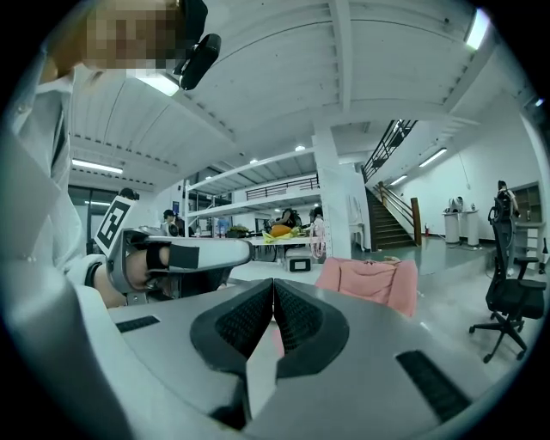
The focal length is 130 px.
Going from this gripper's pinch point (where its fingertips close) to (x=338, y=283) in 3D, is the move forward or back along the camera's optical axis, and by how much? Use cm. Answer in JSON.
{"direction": "forward", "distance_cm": 71.4}

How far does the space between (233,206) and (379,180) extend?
548.5 cm

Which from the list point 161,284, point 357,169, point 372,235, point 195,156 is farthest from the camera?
point 357,169

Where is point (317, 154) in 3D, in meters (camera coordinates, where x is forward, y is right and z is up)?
(1.100, 0.391, 0.592)

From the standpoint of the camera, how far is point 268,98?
1377 mm

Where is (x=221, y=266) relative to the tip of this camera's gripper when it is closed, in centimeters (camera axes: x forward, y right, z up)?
(0.1, -4.1, 0.9)

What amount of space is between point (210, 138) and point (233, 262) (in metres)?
2.678

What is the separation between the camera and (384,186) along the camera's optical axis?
161.94 inches

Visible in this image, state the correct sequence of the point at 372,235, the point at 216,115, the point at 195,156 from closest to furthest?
the point at 216,115 → the point at 195,156 → the point at 372,235

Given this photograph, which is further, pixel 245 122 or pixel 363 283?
pixel 245 122

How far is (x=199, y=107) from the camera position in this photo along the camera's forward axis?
1314 mm

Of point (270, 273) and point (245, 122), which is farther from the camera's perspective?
point (245, 122)

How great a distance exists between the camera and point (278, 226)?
1260 mm

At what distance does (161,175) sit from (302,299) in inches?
164.70

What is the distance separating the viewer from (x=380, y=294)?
59.3 cm

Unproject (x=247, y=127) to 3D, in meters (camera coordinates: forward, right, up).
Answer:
(1.932, -0.468, 1.549)

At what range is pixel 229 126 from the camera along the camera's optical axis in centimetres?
184.1

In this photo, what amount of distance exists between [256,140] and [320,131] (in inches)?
43.06

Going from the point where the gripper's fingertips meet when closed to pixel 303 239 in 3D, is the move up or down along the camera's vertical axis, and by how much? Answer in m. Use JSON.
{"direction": "down", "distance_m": 0.133}

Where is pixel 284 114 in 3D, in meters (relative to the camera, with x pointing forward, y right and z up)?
(1.703, 0.136, 1.610)

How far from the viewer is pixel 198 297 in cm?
6.7

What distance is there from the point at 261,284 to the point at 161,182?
462.8 cm

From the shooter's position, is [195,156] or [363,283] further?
[195,156]

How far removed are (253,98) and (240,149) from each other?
1.083m

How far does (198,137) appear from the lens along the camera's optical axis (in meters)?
1.935

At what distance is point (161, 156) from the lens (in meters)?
2.165

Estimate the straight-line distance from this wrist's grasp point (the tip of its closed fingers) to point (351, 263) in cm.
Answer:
94.5
